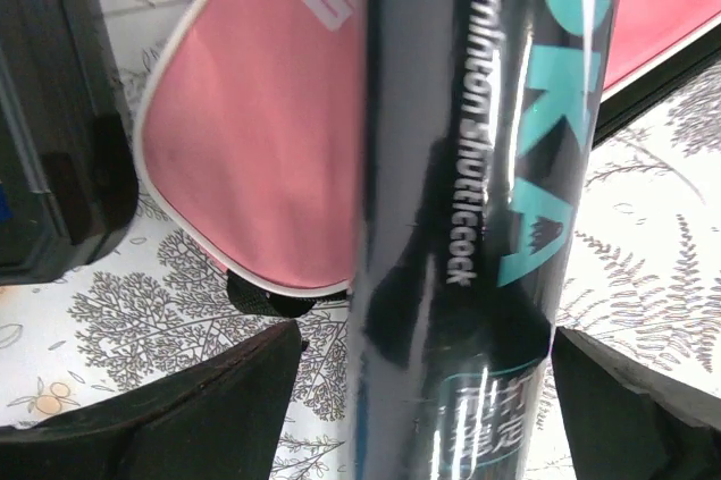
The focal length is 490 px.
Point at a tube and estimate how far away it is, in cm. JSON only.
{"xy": [486, 67], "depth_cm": 10.3}
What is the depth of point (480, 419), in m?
0.14
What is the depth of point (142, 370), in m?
0.22
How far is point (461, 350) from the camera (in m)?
0.13
